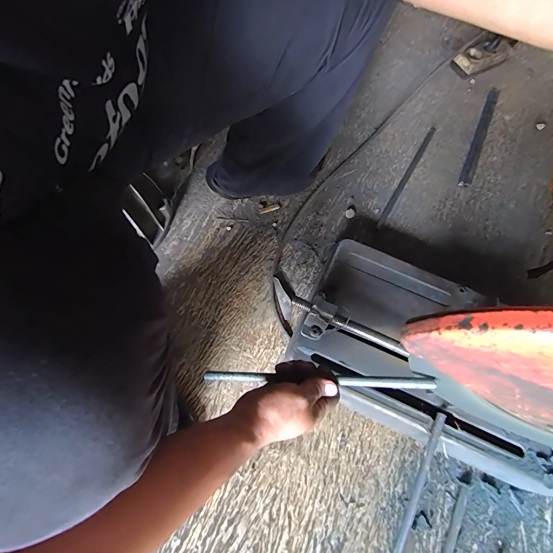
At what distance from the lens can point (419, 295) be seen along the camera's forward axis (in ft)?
1.830

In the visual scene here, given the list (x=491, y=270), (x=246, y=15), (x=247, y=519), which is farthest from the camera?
(x=491, y=270)

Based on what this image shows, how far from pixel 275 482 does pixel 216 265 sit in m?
0.373

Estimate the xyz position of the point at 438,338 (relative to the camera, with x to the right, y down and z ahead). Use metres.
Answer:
(0.115, 0.044, 0.236)

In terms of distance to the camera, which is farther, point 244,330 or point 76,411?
point 244,330

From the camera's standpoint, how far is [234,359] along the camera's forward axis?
57.3 cm

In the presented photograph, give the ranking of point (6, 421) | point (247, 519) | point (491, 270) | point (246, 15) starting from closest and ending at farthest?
1. point (6, 421)
2. point (246, 15)
3. point (247, 519)
4. point (491, 270)

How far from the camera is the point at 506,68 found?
32.18 inches

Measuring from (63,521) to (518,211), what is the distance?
85.0 cm

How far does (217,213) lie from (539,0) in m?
0.562

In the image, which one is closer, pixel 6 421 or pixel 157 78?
pixel 6 421

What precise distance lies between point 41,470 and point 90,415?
0.025m

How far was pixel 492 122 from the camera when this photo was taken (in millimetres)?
777

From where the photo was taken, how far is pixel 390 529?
19.39 inches

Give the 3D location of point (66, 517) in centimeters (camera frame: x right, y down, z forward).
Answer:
(-9.6, 11.0, 15.3)

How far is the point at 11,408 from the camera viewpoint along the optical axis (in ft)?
0.418

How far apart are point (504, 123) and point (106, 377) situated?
958 millimetres

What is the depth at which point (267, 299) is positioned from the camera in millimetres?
611

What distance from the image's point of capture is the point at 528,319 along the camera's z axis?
19.0cm

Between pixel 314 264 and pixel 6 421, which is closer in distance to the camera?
pixel 6 421

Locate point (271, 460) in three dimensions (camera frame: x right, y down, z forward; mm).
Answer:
(-7, 286, 519)

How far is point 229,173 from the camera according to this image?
1.916 ft

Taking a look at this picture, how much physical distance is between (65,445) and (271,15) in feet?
1.197
